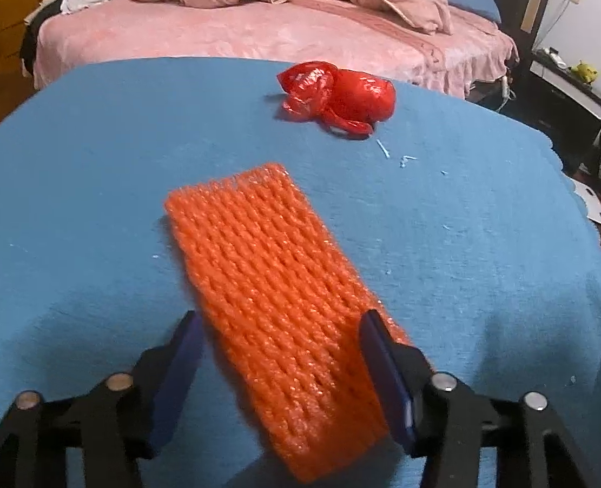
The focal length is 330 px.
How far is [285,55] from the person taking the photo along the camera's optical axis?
0.468m

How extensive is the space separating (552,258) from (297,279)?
180 mm

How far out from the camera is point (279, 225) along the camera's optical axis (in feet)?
0.479

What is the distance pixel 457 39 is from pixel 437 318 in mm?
1120

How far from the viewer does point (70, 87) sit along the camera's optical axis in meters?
0.262

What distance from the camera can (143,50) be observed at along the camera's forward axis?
425 mm

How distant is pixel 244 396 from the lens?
0.365 feet

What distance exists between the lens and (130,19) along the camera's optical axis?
584mm

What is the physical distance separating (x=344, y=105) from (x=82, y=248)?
0.188 metres

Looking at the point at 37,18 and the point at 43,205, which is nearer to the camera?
the point at 43,205

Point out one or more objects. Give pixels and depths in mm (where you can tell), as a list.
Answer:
- crumpled red plastic bag (337, 99): 217 mm
- orange foam net (269, 294)

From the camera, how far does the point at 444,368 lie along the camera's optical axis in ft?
0.417

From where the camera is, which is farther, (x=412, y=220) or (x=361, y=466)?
(x=412, y=220)

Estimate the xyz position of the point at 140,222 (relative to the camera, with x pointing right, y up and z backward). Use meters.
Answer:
(-0.082, 0.011, -0.158)

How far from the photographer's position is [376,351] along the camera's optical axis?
0.321 ft

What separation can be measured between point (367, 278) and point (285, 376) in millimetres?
64

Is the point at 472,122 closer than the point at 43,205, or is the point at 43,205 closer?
the point at 43,205

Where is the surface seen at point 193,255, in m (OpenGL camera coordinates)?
(-0.043, -0.005, -0.132)
